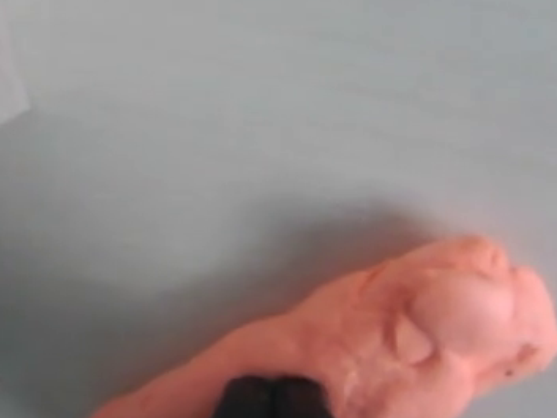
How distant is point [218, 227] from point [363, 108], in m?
0.028

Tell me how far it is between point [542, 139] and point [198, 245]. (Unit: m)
0.052

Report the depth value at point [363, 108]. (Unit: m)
0.108

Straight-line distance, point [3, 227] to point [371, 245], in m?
0.056

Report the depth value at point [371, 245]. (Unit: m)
0.116

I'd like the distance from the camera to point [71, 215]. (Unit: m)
0.117

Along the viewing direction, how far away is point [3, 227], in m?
0.119

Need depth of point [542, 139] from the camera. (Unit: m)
0.108

